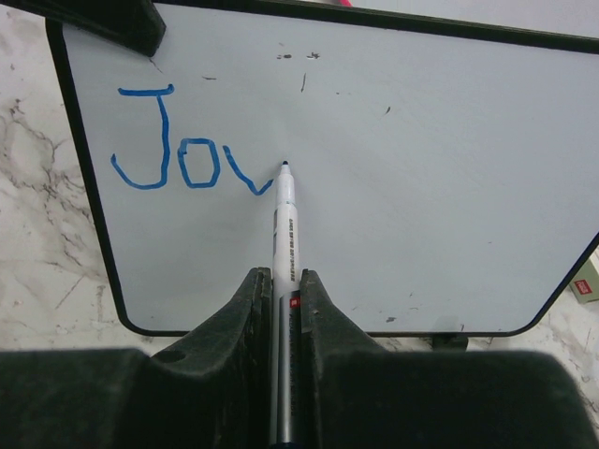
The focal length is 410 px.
Give the 3D distance separating the surface at (420, 153) and the surface at (184, 419). Answer in millimeters. No need to be exact. 179 millimetres
Give the 3D distance separating the surface at (141, 164) and the surface at (153, 67). Answer in millimeters. No need to be exact. 47 millimetres
Give the 3D distance separating the surface at (38, 115) and the surface at (281, 61). Answer in millimeters. No need to be exact. 264 millimetres
Is the surface at (153, 67) further away from the camera than the surface at (141, 164)? Yes or no? no
Which one is more distant from the lens: the surface at (184, 419) or the surface at (238, 125)? the surface at (238, 125)
Which lies at a shorter distance from the camera: the surface at (281, 61) or the surface at (420, 153)? the surface at (281, 61)
Is the surface at (38, 115) nearer than 600 millimetres to the camera or not? Yes or no? yes
